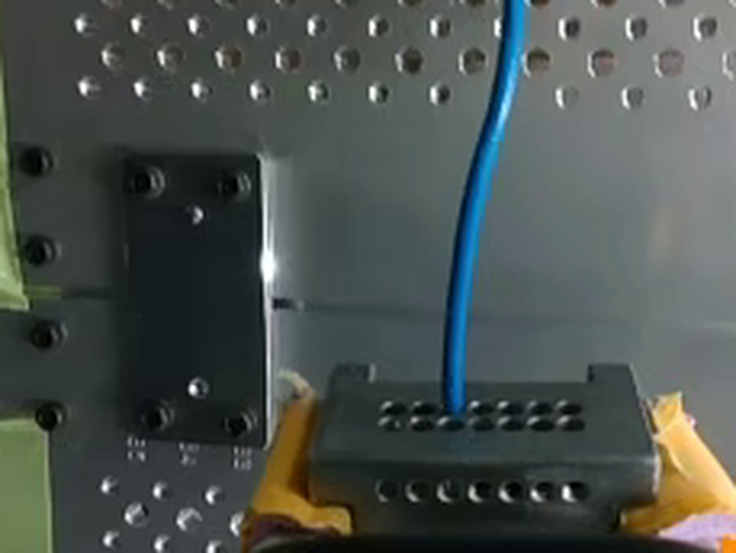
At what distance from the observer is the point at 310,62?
0.32 m

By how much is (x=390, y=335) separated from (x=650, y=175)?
10.0 cm

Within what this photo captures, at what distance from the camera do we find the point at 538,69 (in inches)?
11.76

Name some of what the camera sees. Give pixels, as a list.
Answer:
- blue cable (470, 207)

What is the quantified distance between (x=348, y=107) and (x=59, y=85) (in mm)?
101

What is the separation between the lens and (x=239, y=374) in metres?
0.34

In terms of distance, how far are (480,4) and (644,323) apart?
0.366ft

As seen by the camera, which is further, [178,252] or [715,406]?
[178,252]

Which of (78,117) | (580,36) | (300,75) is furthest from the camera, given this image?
(78,117)

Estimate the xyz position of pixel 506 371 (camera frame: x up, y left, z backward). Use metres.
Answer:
(-0.031, -0.045, -0.315)

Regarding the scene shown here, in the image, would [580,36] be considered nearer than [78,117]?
Yes

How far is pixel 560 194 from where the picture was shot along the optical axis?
0.30 metres

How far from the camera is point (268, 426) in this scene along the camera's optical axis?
336mm

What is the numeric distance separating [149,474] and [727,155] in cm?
22.7

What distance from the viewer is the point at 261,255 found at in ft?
1.07

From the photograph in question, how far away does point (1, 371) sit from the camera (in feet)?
1.20

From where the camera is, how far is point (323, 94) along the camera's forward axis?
1.047ft

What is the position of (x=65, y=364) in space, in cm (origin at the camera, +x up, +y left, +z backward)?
(-3.2, 10.7, -35.7)
